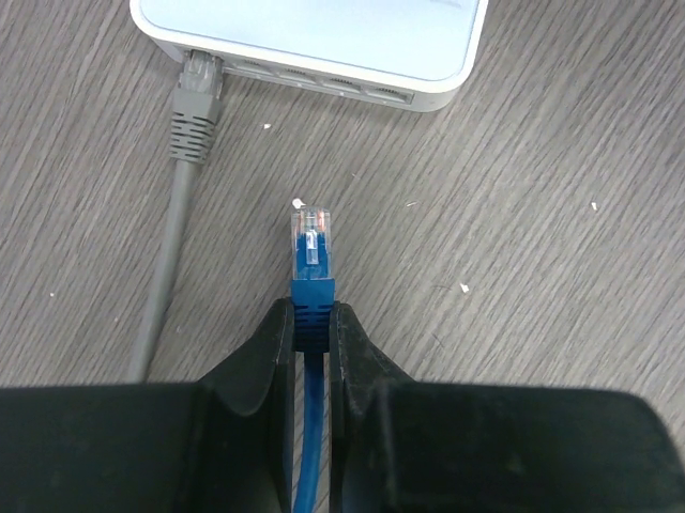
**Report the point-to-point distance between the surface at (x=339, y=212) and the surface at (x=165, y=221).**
2.4 inches

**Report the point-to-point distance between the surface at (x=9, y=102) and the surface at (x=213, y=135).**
3.0 inches

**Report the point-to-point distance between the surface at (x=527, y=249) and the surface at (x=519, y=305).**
0.7 inches

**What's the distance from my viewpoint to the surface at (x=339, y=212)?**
6.2 inches

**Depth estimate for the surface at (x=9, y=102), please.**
6.2 inches

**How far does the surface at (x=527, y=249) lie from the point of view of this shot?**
6.1 inches

